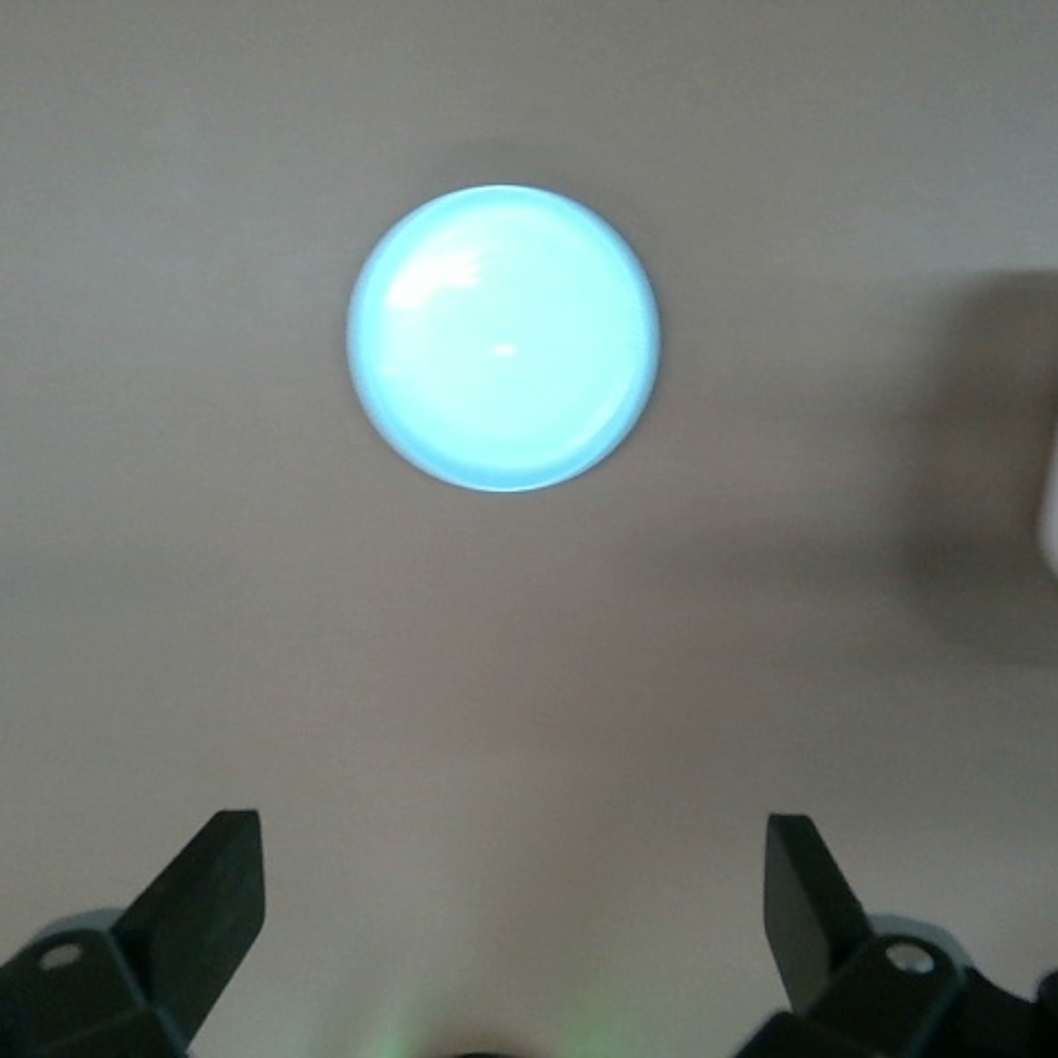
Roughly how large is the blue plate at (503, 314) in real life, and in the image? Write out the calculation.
Real size ≈ 19.3 cm
Edges: (349, 338), (657, 338)
Size in the image = 657 - 349 = 308 px
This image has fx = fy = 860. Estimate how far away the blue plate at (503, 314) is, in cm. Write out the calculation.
Distance from the camera = focal length · real size / size in the image = 860 · 19.3 / 308 = 53.9 cm
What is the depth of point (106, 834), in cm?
63.9
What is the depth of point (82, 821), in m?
0.636
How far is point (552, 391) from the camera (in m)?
0.544
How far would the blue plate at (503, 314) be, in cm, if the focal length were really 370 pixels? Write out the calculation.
Distance from the camera = focal length · real size / size in the image = 370 · 19.3 / 308 = 23.2 cm
